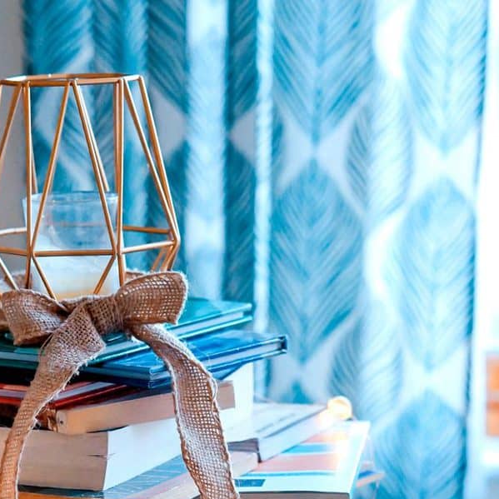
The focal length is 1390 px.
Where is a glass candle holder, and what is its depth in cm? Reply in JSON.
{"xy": [73, 235], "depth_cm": 110.4}
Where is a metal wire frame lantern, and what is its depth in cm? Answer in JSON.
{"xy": [31, 230], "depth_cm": 107.6}
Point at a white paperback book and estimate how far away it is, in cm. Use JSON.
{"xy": [53, 450], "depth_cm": 103.1}
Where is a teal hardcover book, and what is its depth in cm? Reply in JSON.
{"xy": [29, 355], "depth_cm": 103.5}
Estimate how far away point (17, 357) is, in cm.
104.2
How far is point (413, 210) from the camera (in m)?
1.457
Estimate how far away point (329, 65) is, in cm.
145.8
